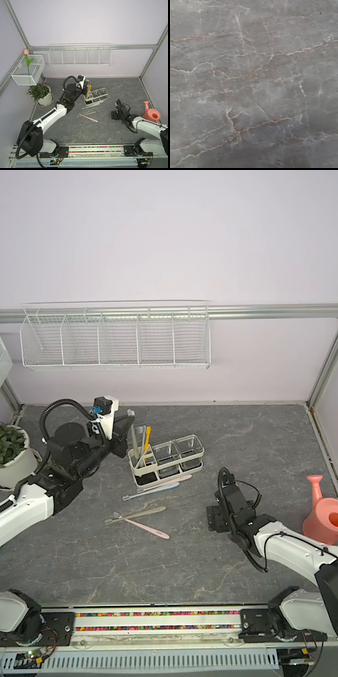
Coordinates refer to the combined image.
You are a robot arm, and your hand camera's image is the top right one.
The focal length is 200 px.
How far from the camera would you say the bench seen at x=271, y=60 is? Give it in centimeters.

14.3 cm or so.

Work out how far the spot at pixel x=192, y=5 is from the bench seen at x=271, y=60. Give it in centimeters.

Just about 7.1 cm.

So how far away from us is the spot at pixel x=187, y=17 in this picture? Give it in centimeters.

14.8 cm from the camera.

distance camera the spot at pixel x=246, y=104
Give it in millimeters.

It's about 134 mm away.

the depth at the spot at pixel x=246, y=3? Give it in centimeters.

About 15.4 cm from the camera.

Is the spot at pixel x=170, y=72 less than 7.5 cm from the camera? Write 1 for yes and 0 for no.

0

